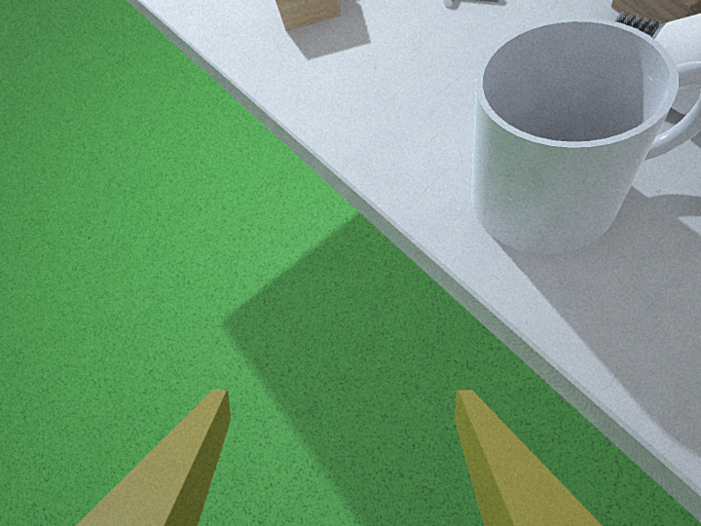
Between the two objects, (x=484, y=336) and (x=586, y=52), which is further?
(x=484, y=336)

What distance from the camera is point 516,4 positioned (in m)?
0.358

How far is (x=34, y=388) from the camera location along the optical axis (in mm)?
1154

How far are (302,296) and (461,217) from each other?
88.0 cm

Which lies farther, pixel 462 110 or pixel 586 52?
pixel 462 110

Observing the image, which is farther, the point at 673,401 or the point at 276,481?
the point at 276,481

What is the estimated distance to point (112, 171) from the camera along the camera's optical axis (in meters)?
1.488

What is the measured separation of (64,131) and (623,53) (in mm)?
1860

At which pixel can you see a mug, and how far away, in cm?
[571,104], 25.6 cm

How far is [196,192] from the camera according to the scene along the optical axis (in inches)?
53.93

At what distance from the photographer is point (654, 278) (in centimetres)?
23.6

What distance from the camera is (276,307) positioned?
1128 mm

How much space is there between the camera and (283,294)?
1142 millimetres

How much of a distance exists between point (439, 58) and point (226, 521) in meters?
0.926

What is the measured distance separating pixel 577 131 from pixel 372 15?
0.210 meters

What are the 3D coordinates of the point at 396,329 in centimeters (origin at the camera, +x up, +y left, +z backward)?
(-14.9, -10.3, -104.0)

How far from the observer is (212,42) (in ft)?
1.360

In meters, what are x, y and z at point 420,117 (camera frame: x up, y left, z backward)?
(0.100, -0.048, -0.321)
